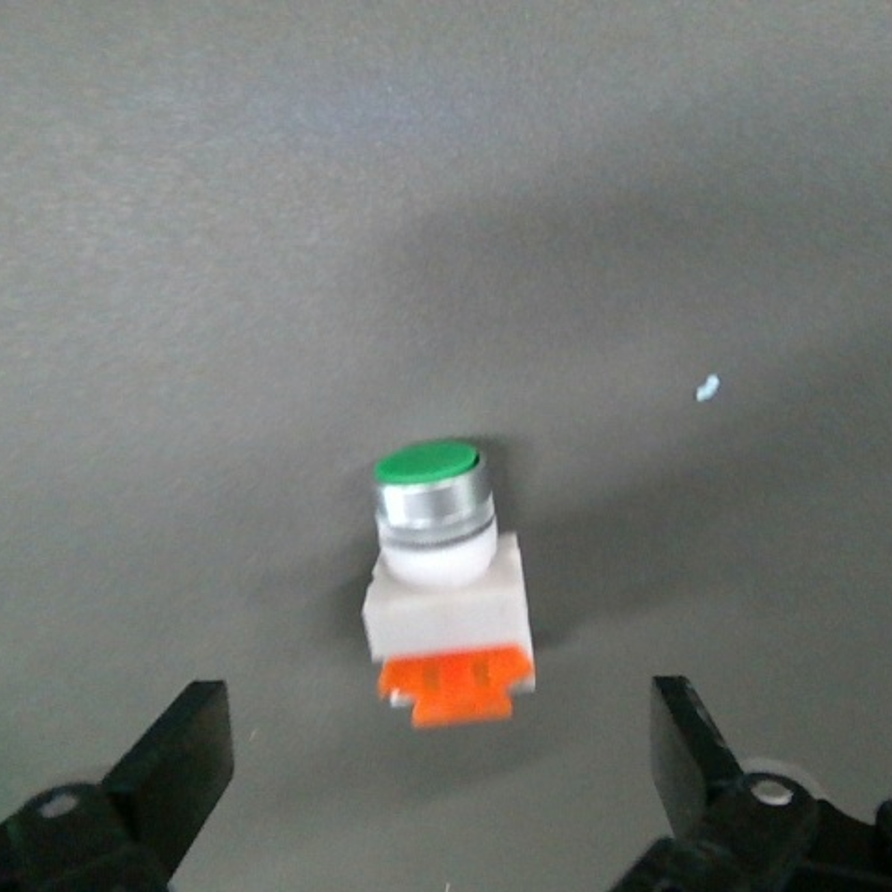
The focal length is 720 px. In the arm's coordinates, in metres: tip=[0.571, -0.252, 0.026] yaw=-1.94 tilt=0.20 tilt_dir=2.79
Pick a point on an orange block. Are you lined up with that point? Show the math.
Orange block: at (443, 586)
Going straight down, the gripper lands at: (445, 708)
Offset right in the image ≈ 0.000 m
Offset up in the image ≈ 0.030 m
Image right, in the arm's axes = (cos(yaw), sin(yaw)) = (cos(-1.94), sin(-1.94)) = (-0.361, -0.933)
Image up, in the arm's axes = (-sin(yaw), cos(yaw)) = (0.933, -0.361)
Move = offset right × image right + offset up × image up = 0.000 × (-0.361, -0.933) + 0.030 × (0.933, -0.361) = (0.028, -0.011) m
New position = tip + move = (0.571, -0.252) + (0.028, -0.011) = (0.599, -0.263) m
Distance to move = √(0.028² + (-0.011)²) = 0.030 m
Lined up (within 0.02 m)? 0.030 ≥ 0.02, so no
